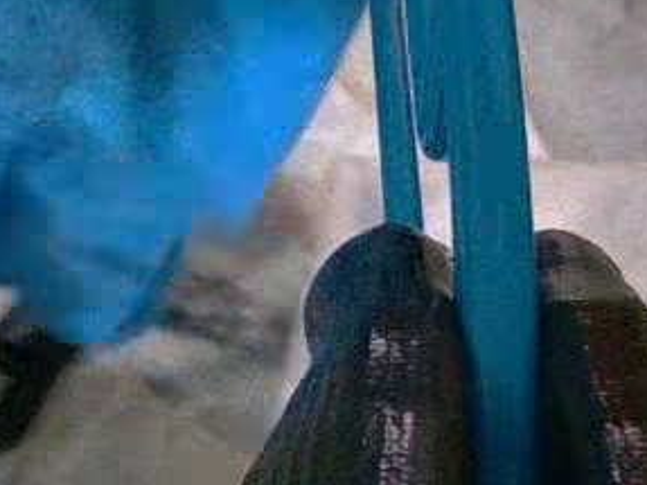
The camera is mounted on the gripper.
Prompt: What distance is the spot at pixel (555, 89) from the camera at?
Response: 72.7 centimeters

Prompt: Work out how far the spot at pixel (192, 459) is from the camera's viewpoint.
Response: 72.7 centimeters

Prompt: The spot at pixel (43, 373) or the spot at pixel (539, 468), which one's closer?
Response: the spot at pixel (539, 468)

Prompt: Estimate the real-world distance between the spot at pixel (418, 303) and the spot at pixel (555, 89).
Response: 69.1 centimeters

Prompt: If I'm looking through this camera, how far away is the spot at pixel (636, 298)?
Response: 7.4 centimeters

